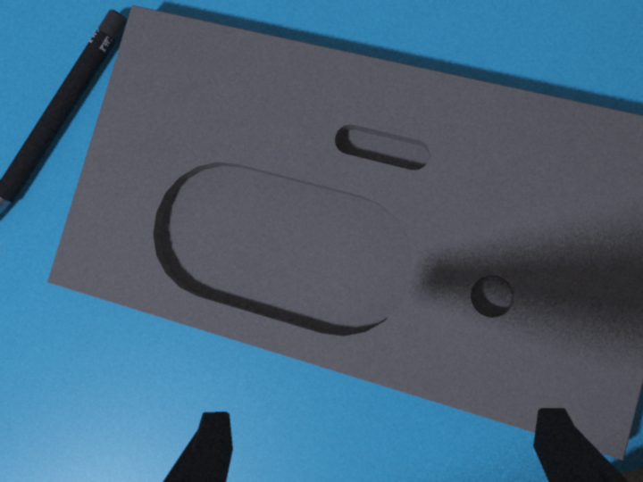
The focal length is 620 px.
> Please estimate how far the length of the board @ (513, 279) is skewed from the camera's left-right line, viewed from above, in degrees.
16
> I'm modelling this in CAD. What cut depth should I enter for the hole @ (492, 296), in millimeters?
7
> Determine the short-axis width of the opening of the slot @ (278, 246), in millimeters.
50
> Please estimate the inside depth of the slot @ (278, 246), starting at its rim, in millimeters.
6
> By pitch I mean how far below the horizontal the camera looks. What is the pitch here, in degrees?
80
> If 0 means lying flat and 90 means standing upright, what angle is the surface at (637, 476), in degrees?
90
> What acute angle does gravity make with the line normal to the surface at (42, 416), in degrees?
0
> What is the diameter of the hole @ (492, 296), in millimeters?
14
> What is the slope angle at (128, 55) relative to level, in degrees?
0
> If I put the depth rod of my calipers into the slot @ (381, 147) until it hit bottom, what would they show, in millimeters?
7
